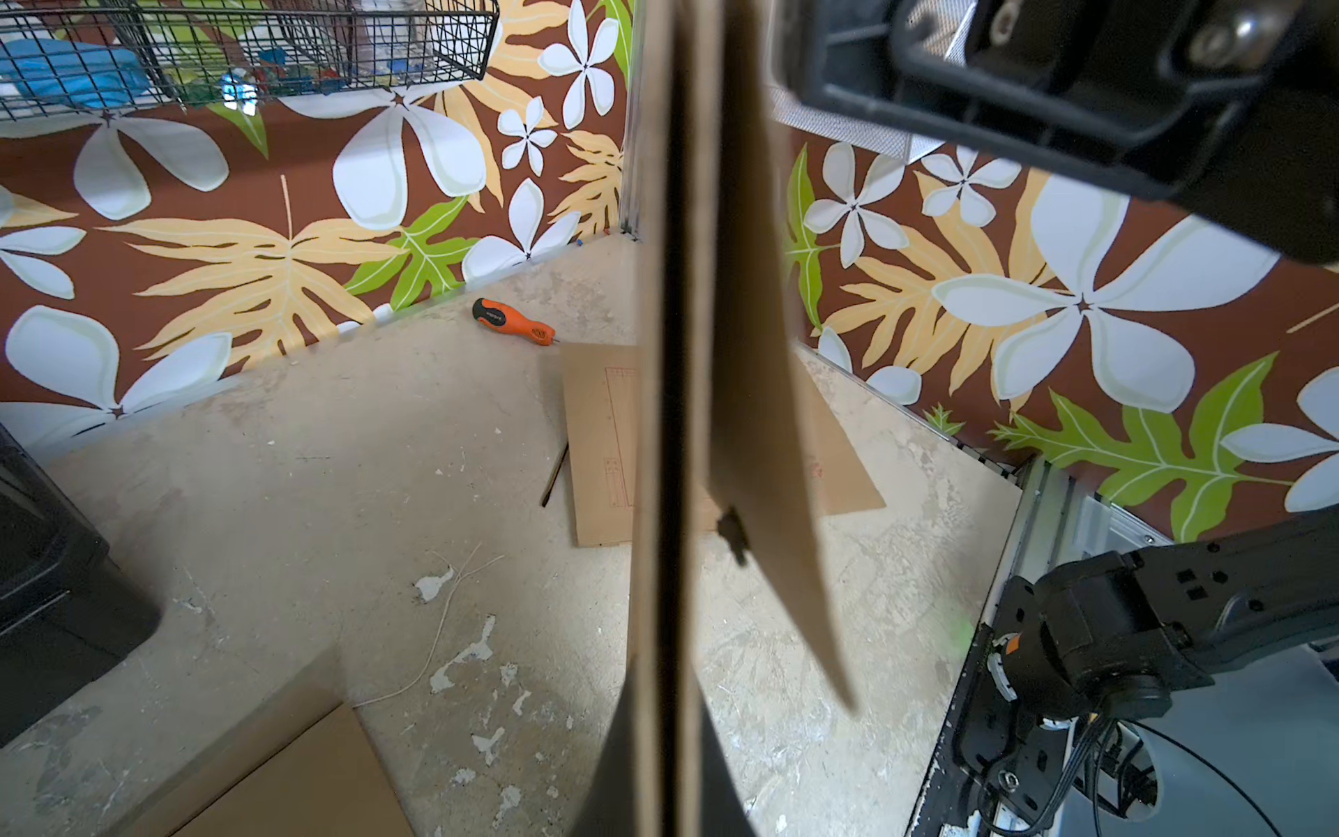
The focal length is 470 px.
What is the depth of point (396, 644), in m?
0.361
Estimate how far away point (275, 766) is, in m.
0.301
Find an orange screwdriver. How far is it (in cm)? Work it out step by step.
Pixel: (495, 315)
Opposite edges: (472, 308), (555, 336)
Apparent span = sqrt((555 - 472)^2 + (336 - 308)^2) = 88 px
True span ≈ 11.0 cm
Distance from the camera = focal length * true span / apparent span = 470 * 11.0 / 88 = 58.8 cm
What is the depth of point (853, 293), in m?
0.678
